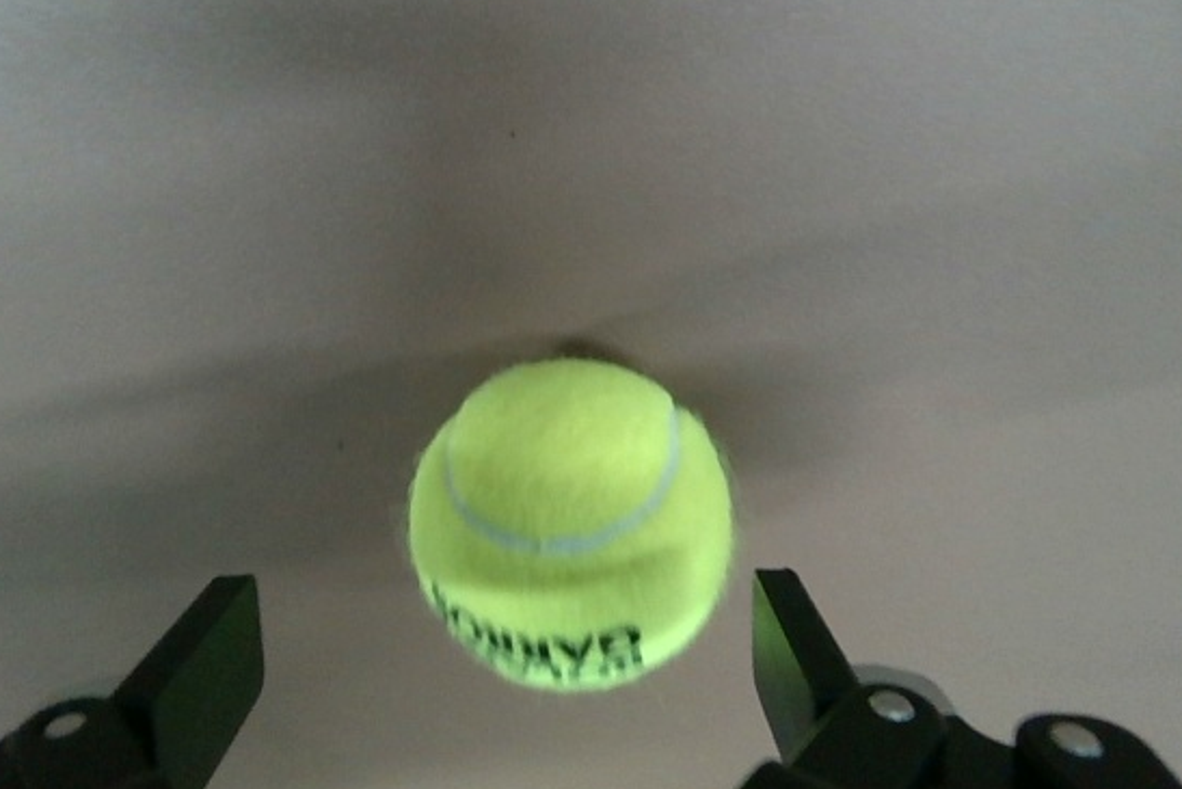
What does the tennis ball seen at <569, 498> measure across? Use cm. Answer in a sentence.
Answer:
To fit around the tennis ball seen at <569, 498>, the fingers should spread 6.4 cm.
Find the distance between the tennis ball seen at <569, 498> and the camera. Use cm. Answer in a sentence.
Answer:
The distance from the camera to the tennis ball seen at <569, 498> is 15.5 cm.
